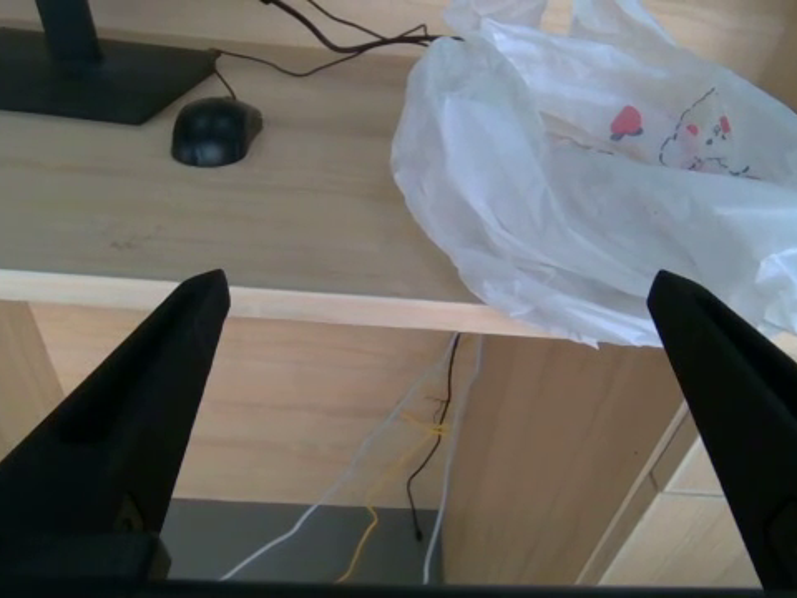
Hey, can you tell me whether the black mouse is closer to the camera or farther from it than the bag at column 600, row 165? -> Farther
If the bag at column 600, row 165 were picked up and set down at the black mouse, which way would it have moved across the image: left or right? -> Left
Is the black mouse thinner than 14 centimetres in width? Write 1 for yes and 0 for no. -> 1
